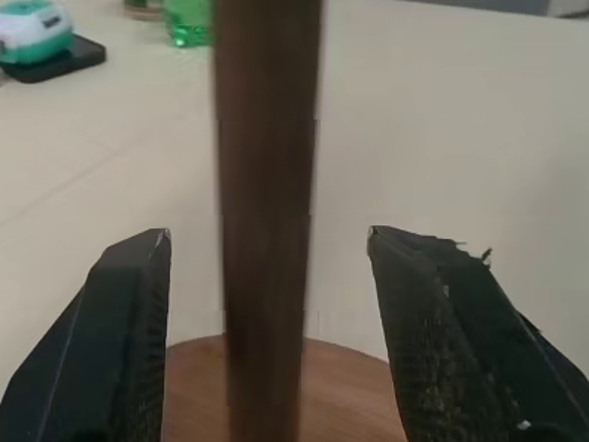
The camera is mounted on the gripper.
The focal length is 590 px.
1. What's the distance from my viewpoint to the spot at 72,369? Give it in metres. No need to be exact. Return JSON.
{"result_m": 0.06}
2. What's the distance from my viewpoint to the spot at 69,336? Give it in metres. No need to be exact. Return JSON.
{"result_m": 0.07}
3. What's the distance from my viewpoint to the spot at 440,256? Give it in metres. No need to be exact. Return JSON.
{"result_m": 0.08}
4. What's the distance from my viewpoint to the spot at 556,396? Give it in metres. No need to be exact. Return JSON.
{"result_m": 0.07}
